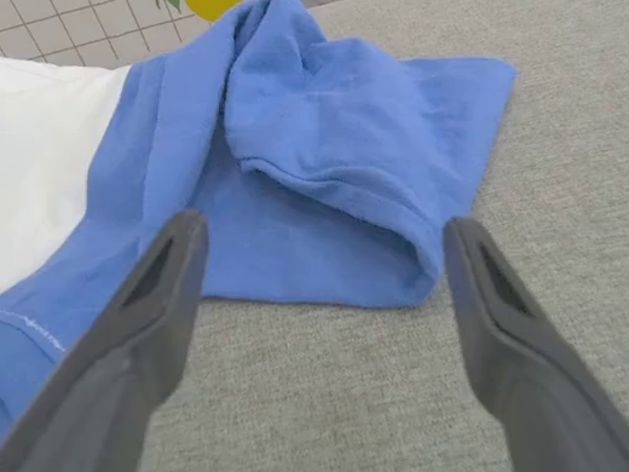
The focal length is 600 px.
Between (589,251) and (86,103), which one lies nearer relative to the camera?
(589,251)

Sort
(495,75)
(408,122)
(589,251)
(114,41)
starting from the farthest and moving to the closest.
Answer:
(114,41), (495,75), (408,122), (589,251)

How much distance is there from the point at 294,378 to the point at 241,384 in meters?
0.015

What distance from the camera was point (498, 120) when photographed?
0.216 metres

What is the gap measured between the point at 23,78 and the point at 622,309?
29.7 centimetres

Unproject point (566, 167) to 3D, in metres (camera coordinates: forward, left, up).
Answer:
(0.203, -0.086, 0.023)

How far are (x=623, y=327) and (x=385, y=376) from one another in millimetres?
63

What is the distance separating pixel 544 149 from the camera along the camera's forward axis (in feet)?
0.694

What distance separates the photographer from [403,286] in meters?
0.175

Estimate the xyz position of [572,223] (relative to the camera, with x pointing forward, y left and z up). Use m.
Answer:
(0.185, -0.080, 0.004)

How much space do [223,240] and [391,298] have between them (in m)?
0.061

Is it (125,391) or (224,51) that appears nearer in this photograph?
(125,391)

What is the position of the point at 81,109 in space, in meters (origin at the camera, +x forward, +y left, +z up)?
(0.280, 0.112, 0.061)

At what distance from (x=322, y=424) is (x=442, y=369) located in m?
0.034

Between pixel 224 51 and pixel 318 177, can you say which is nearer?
pixel 318 177

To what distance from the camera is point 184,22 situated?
32.49 inches

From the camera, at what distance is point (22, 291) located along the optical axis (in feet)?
0.657

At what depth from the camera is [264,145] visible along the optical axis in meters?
0.199

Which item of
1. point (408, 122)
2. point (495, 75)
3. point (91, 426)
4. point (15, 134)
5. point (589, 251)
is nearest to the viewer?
point (91, 426)

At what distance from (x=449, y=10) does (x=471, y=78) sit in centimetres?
10.0

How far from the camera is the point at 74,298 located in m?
0.192

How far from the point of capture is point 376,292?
176mm

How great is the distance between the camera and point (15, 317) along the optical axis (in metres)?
0.185
